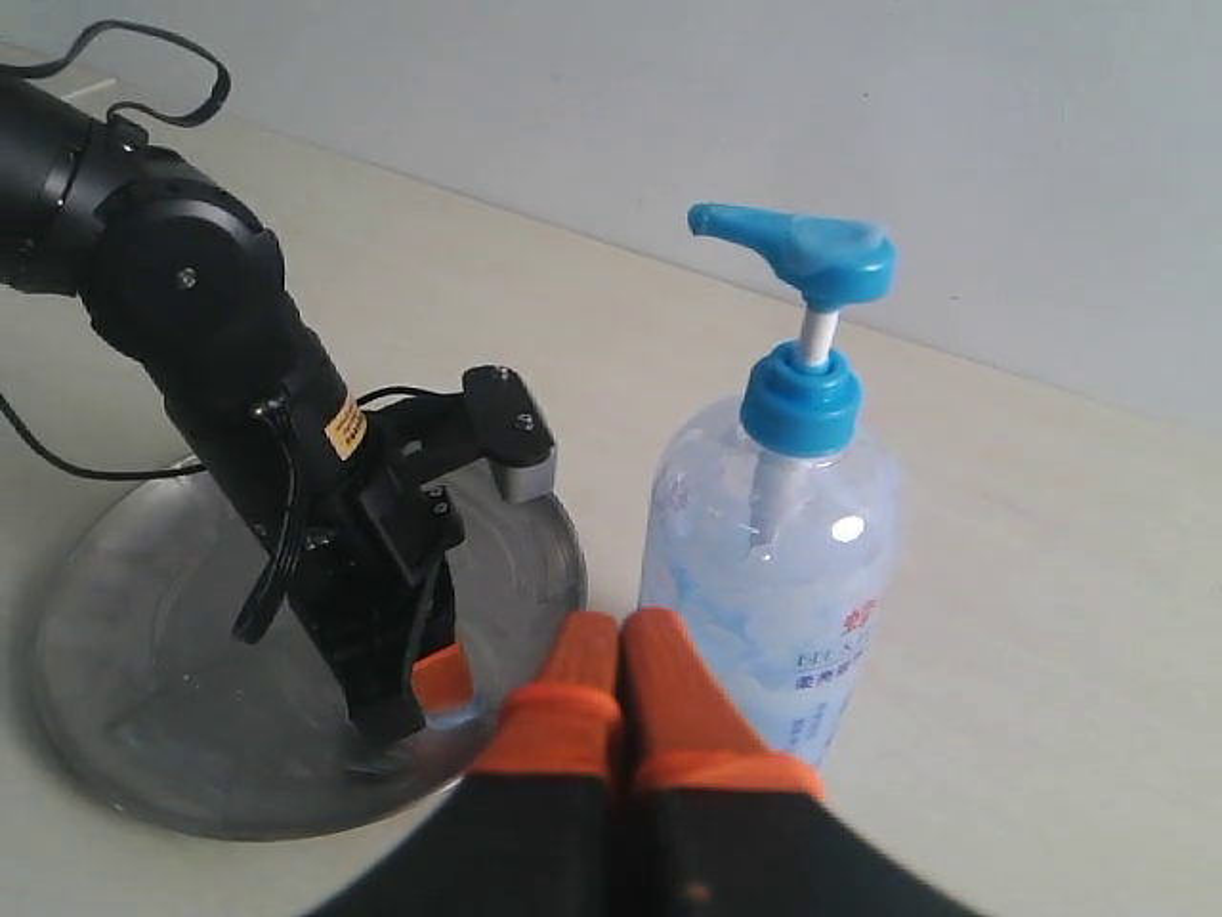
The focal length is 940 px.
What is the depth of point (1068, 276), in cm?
61.4
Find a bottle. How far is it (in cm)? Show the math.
Pixel: (774, 507)
Endpoints: (659, 469), (897, 502)
Size in the image = sqrt((897 - 659)^2 + (502 - 469)^2) = 240 px
Actual size: about 7.9 cm
Distance from the camera = focal length * actual size / size in the image = 940 * 7.9 / 240 = 30.9 cm
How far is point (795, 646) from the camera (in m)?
0.31
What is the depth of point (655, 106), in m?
0.69
